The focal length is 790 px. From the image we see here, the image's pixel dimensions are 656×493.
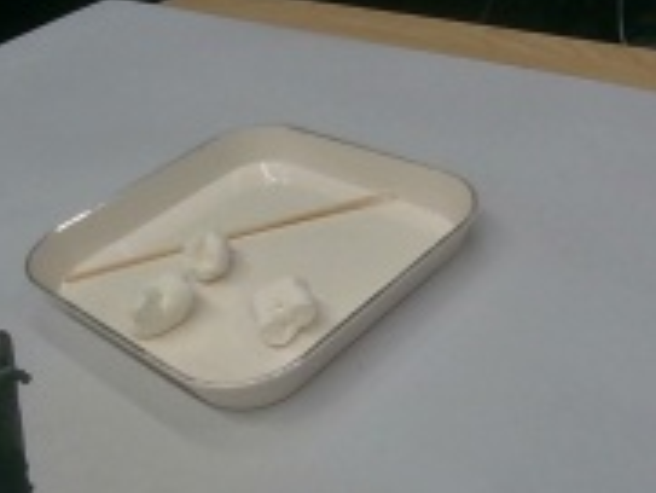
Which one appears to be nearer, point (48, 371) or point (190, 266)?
point (48, 371)

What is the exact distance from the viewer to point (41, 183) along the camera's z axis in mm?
426

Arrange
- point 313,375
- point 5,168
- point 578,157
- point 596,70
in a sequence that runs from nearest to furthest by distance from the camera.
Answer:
1. point 313,375
2. point 578,157
3. point 5,168
4. point 596,70

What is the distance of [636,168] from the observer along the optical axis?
0.36m

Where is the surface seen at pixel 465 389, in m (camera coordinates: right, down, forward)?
(0.046, 0.048, 0.259)

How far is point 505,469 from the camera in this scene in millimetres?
230

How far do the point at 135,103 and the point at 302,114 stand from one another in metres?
0.11

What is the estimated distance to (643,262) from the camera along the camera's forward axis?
0.988 ft

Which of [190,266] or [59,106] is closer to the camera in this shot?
[190,266]

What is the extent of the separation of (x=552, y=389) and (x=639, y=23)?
6.130 feet

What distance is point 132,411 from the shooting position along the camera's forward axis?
272 mm

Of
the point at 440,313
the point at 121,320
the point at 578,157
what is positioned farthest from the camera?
the point at 578,157

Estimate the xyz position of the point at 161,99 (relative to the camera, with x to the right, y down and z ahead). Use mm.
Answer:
(-103, -89, 495)

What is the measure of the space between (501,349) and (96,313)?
0.532ft

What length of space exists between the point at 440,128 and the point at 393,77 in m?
0.07

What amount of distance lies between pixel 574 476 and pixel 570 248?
0.11m

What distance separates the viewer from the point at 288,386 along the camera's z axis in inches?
10.21

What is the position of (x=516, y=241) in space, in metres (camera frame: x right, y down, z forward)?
(0.077, -0.002, 0.324)

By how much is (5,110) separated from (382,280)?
324 millimetres

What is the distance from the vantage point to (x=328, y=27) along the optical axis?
61.0 cm

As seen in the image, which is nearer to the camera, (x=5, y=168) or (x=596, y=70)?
(x=5, y=168)

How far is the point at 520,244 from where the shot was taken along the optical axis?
0.32 meters

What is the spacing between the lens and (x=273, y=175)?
0.39 m
